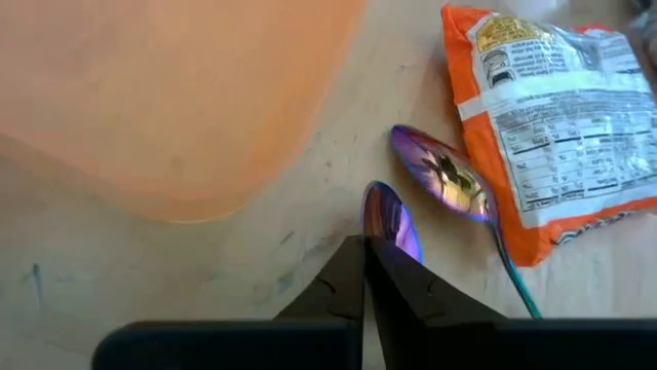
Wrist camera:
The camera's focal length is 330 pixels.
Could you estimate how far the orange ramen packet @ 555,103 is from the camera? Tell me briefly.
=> It's roughly 13.7 cm from the lens.
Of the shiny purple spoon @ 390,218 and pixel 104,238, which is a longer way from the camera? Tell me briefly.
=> That would be the shiny purple spoon @ 390,218.
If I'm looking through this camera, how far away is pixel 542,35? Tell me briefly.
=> About 14.7 cm from the camera.
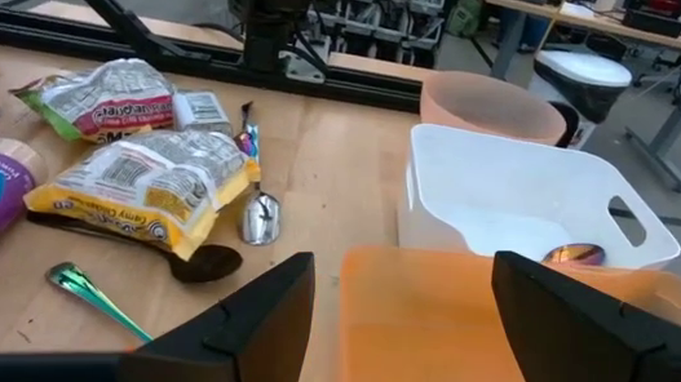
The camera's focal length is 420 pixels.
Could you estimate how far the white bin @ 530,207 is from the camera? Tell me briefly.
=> It's roughly 41.1 cm from the lens.
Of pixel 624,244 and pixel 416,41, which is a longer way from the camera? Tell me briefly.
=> That would be pixel 416,41.
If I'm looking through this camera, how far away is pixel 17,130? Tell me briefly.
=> About 40.4 cm from the camera.
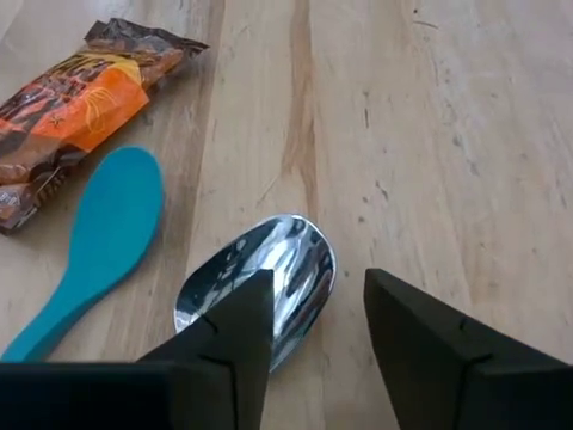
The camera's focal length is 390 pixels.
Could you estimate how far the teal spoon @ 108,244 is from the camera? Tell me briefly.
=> It's roughly 14.0 cm from the lens.
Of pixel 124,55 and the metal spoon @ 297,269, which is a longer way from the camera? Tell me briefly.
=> That would be pixel 124,55.
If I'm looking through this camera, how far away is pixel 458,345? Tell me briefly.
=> About 6.3 cm from the camera.
